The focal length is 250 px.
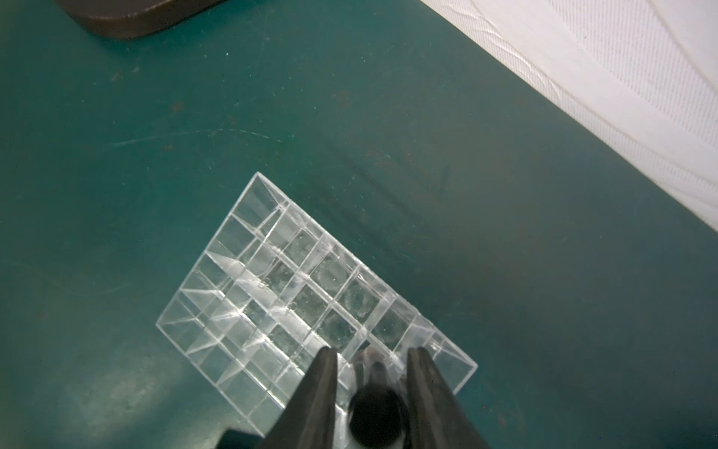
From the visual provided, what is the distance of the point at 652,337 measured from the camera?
21.0 cm

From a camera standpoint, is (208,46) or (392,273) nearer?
(392,273)

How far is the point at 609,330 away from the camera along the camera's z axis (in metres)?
0.21

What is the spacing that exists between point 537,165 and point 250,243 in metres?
0.27

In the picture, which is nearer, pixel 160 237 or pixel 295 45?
pixel 160 237

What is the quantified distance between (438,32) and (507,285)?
25.9 cm

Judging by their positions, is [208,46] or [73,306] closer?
[73,306]

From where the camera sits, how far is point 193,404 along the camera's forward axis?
0.17m

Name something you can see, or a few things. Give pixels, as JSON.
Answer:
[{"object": "black lipstick", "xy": [374, 417]}]

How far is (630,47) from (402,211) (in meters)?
0.23

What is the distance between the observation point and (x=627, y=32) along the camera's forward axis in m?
0.21

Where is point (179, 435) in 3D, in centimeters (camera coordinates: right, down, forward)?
(-12.3, 13.3, 16.6)

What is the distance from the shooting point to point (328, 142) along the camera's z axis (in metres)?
0.23

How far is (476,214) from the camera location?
8.88 inches

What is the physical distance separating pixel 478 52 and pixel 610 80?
124 mm

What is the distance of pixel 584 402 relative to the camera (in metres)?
0.19

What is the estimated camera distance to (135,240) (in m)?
0.20

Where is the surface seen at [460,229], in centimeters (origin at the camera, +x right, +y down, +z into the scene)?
(8.2, 0.9, 22.1)
